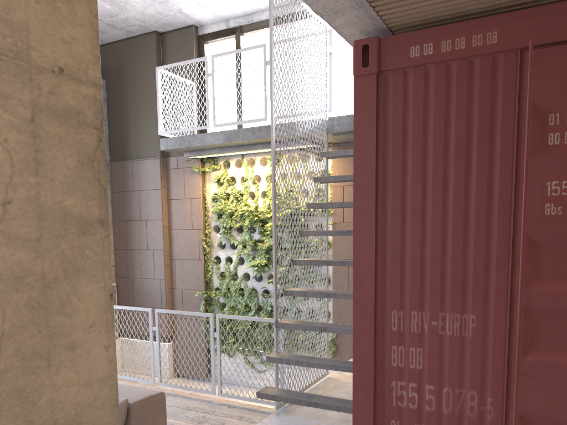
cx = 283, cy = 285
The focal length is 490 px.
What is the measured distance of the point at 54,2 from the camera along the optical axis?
1.06m

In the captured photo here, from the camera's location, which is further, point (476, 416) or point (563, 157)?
point (476, 416)

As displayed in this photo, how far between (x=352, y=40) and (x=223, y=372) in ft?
19.4

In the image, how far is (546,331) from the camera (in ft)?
9.73

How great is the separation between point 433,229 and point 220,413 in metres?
3.08

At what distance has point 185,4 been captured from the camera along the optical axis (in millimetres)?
6908

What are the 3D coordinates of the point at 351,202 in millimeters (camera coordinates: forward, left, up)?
(5004, -705, 854)

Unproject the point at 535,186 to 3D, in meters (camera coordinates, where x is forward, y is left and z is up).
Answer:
(2.88, -1.49, 0.59)

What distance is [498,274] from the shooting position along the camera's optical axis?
3.07m

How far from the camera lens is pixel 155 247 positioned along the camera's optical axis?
8243 millimetres

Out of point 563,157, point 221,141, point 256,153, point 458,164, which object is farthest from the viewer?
point 256,153

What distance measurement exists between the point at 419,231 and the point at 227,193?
500 cm

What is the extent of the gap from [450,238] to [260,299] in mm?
4765

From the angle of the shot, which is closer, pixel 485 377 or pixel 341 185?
pixel 485 377

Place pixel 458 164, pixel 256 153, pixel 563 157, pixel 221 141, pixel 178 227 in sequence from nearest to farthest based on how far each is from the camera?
pixel 563 157 → pixel 458 164 → pixel 221 141 → pixel 256 153 → pixel 178 227

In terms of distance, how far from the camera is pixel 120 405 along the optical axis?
316 centimetres

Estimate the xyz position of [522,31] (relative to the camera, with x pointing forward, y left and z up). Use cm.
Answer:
(284, -140, 149)

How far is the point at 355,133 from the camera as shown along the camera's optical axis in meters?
3.38

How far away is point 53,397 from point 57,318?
18 cm

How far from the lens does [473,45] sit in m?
2.97

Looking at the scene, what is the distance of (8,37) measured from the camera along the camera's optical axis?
969mm

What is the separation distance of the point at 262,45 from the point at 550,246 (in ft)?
15.1

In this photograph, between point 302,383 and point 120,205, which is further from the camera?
point 120,205
